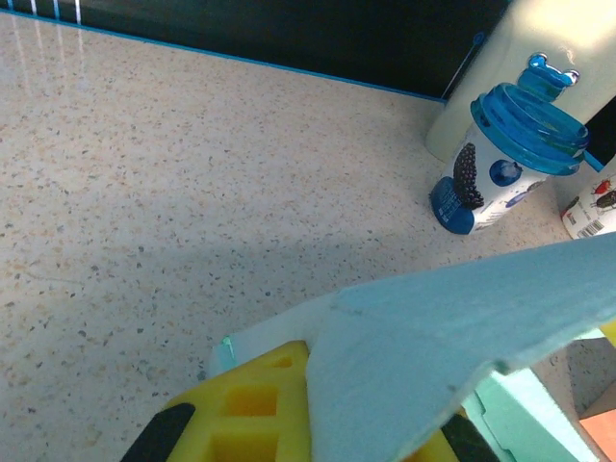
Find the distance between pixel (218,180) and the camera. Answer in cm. 28.2 cm
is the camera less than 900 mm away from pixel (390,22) Yep
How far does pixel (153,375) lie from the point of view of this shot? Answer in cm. 17.8 cm
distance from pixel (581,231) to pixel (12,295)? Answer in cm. 49.9 cm
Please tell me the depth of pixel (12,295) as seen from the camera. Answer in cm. 18.0 cm
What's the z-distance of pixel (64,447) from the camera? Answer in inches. 5.9 in
